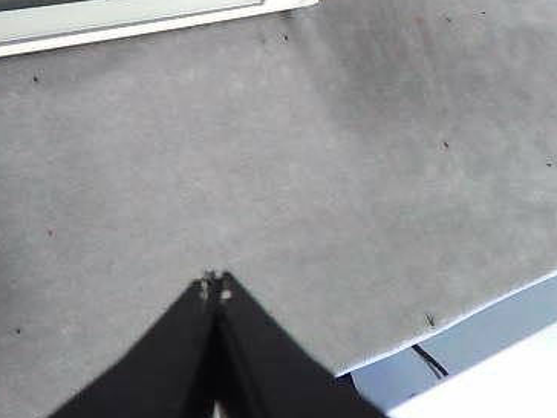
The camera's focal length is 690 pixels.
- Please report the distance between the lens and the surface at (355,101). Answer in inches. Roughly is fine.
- 23 inches
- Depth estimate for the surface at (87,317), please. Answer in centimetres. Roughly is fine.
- 41 centimetres
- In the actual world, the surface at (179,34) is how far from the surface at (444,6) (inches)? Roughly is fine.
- 12 inches
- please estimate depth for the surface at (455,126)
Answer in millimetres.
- 625 millimetres
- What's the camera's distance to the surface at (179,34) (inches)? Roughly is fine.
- 21 inches
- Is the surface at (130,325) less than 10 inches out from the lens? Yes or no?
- no
